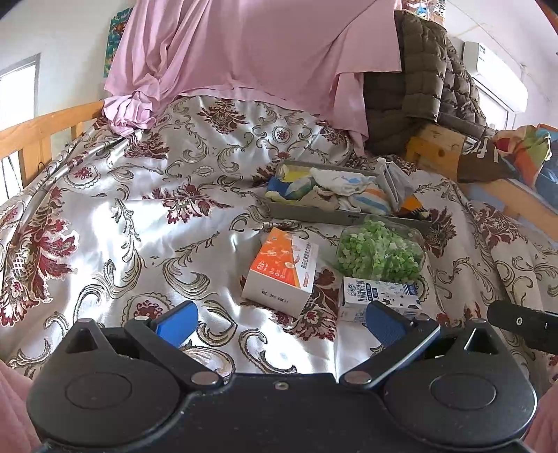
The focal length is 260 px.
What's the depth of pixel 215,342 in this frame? Depth: 22.9 centimetres.
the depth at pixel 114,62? It's roughly 76.9 centimetres from the lens.
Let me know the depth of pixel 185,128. Somewhere near 65.4 centimetres.
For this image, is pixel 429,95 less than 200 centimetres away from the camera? yes
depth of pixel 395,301 That's 31.4 centimetres.
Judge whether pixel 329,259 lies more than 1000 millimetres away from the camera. no
